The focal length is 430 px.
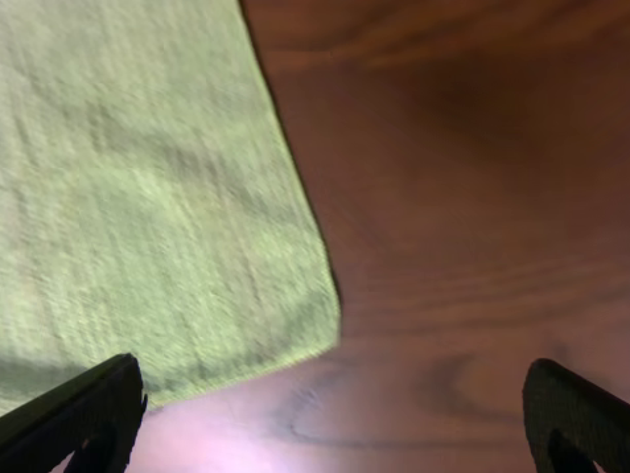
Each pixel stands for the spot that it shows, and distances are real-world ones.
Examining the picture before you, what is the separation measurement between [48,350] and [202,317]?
9.8 centimetres

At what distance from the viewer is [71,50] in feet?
0.871

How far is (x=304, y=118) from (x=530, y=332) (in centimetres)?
18.8

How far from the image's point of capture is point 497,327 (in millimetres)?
254

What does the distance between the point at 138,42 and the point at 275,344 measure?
0.202m

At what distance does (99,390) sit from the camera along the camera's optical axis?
0.079 m

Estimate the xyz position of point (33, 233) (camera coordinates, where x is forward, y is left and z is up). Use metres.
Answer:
(0.266, 0.172, 0.002)

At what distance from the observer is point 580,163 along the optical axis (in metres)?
0.250

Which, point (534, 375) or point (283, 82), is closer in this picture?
point (534, 375)

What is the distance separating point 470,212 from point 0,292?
29.1 cm

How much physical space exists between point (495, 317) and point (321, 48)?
194 millimetres

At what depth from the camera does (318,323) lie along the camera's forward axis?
0.260 metres

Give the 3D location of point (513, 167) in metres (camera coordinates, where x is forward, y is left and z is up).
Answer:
(0.252, -0.119, 0.042)

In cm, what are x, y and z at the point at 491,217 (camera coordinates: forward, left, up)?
(25.4, -10.6, 1.2)

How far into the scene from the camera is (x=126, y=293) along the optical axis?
26.3 cm

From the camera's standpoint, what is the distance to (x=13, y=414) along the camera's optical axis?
67mm

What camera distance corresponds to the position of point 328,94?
0.258m

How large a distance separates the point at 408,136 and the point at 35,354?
26.4 centimetres

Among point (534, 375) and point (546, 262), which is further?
point (546, 262)

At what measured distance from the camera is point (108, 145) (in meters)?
0.264
